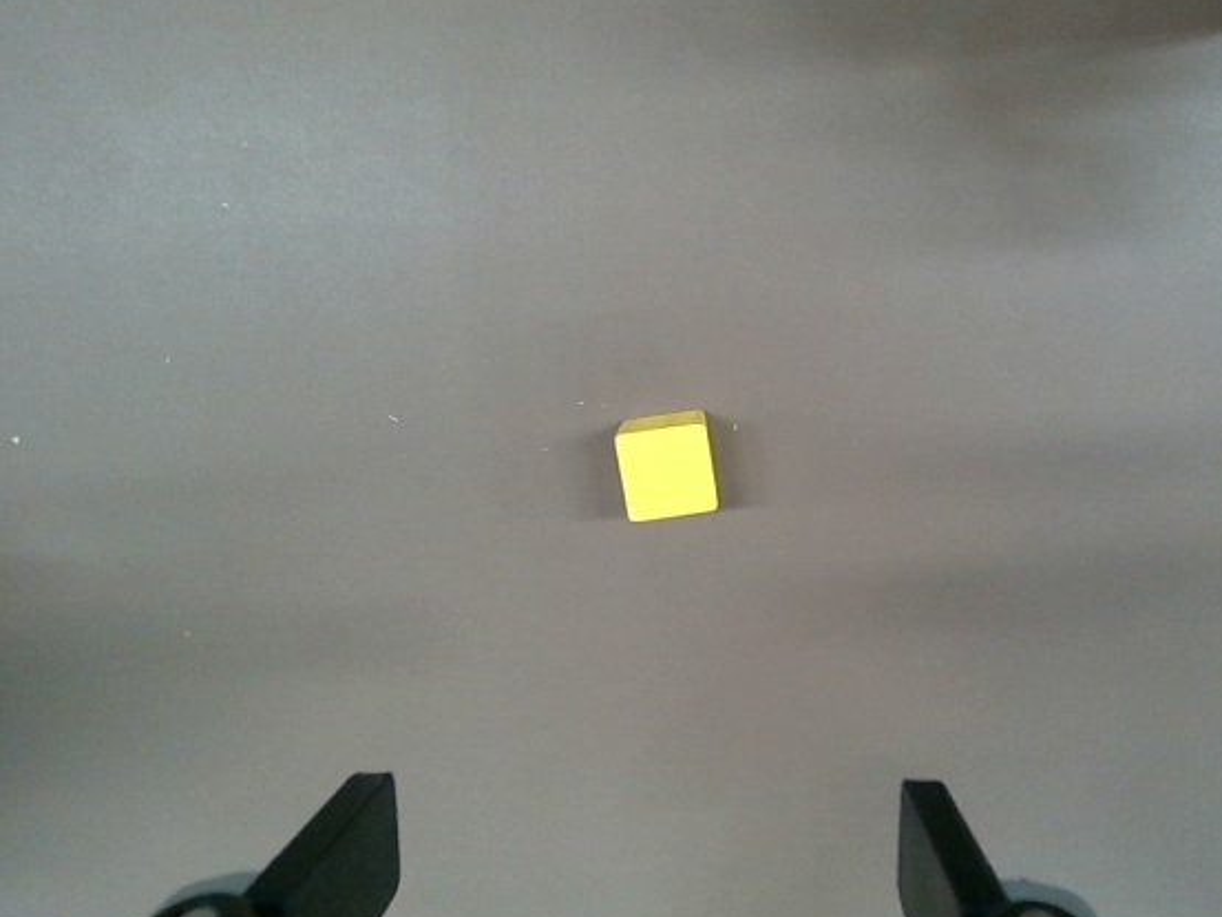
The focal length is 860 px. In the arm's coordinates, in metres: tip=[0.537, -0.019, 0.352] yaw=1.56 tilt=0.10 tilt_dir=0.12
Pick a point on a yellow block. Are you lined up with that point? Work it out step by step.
Yellow block: at (666, 451)
Going straight down, the gripper lands at: (679, 479)
Error right in the image ≈ -0.007 m
Error up in the image ≈ 0.015 m
Image right, in the arm's axes = (cos(yaw), sin(yaw)) = (cos(1.56), sin(1.56)) = (0.011, 1.000)
Image up, in the arm's axes = (-sin(yaw), cos(yaw)) = (-1.000, 0.011)
Move = error right · image right + error up · image up = -0.007 · (0.011, 1.000) + 0.015 · (-1.000, 0.011) = (-0.015, -0.007) m
New position = tip + move = (0.537, -0.019) + (-0.015, -0.007) = (0.522, -0.026) m
Distance to move = √((-0.015)² + (-0.007)²) = 0.017 m
Lined up (within 0.02 m)? 0.017 < 0.02, so yes
